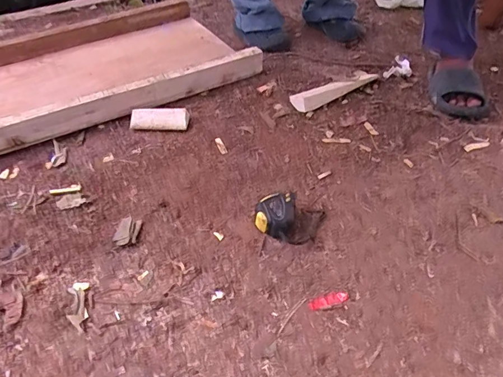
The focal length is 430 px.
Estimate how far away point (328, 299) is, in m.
0.623
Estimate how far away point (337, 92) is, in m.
1.036
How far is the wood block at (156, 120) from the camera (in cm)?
100.2
